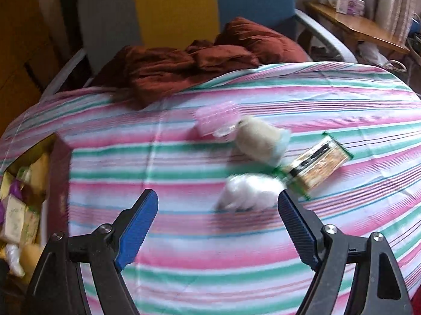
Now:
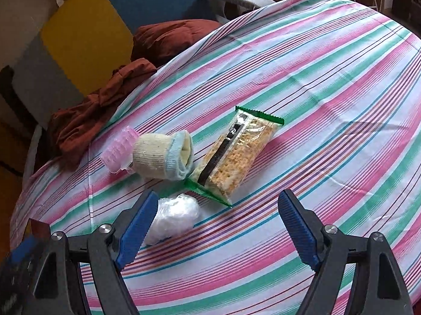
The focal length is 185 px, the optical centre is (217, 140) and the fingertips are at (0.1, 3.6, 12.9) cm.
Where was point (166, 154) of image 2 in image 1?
[276, 142]
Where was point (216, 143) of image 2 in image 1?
[309, 151]
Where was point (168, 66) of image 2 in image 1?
[269, 69]
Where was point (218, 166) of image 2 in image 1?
[308, 168]
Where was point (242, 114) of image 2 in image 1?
[331, 140]
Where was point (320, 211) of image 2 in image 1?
[353, 226]
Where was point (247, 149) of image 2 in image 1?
[329, 165]
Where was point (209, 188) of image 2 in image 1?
[297, 181]
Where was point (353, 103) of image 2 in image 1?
[390, 167]
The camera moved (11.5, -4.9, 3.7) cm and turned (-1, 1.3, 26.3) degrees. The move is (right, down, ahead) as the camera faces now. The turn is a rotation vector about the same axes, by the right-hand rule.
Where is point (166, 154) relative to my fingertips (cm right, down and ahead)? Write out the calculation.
Match in image 1: (276, 142)
Lens distortion: small
With the camera's turn undone = (276, 142) rotated by (1, -1.3, -26.3) degrees = (266, 114)
Disparity in x = 266 − 166 = 100 px
Pixels from centre = 266 − 217 = 49 px
Depth = (focal length × move right − pixels from centre × move ahead) / disparity = (185 × 11.5 − 49 × 3.7) / 100 = (2127.5 − 181.3) / 100 = 1946.2 / 100 = 19.5 cm
Right of the camera = (x − centre x) × depth / focal length = (166 − 217) × 19.5 / 185 = -5.4 cm
Down from the camera = (y − centre y) × depth / focal length = (154 − 140) × 19.5 / 185 = 1.5 cm
From the fingertips = (right, down, depth) − fingertips = (-5.4, 1.5, 19.5) − (0.1, 3.6, 12.9) = (-5.5, -2.1, 6.6) cm
Is that point where the fingertips would close? no
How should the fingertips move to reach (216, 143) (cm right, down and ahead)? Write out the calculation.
Match in image 1: (309, 151)
Lens distortion: too large to triangulate
Estimated depth ≈ 19.8 cm
Right of the camera = (x − centre x) × depth / focal length = (216 − 217) × 19.8 / 185 = -0.1 cm
Down from the camera = (y − centre y) × depth / focal length = (143 − 140) × 19.8 / 185 = 0.3 cm
From the fingertips = (right, down, depth) − fingertips = (-0.1, 0.3, 19.8) − (0.1, 3.6, 12.9) = (-0.2, -3.3, 6.9) cm
Is that point where the fingertips would close? no
